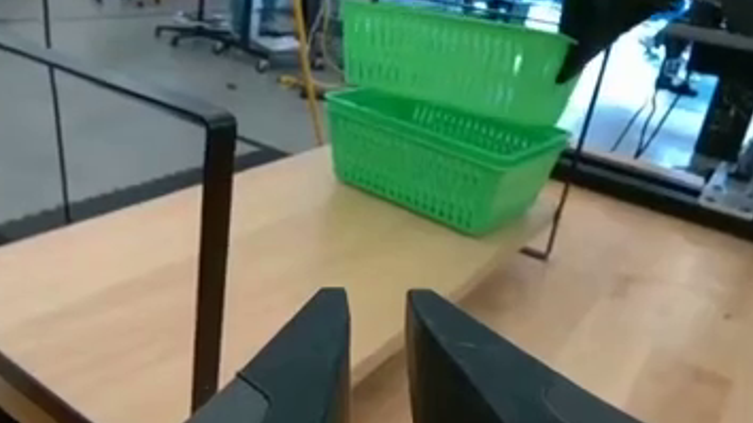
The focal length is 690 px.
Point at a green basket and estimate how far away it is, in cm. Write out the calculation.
Location: (449, 162)
Edge pixels: (331, 142), (541, 187)
Span in pixels = √((541 − 331)² + (187 − 142)²) = 215 px
Physical span ≈ 15.8 cm
Depth = focal length × physical span ÷ span in pixels = 690 × 15.8 ÷ 215 = 50.7 cm
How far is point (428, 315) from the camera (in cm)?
9.3
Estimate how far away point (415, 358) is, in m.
0.095
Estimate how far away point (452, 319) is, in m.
0.091
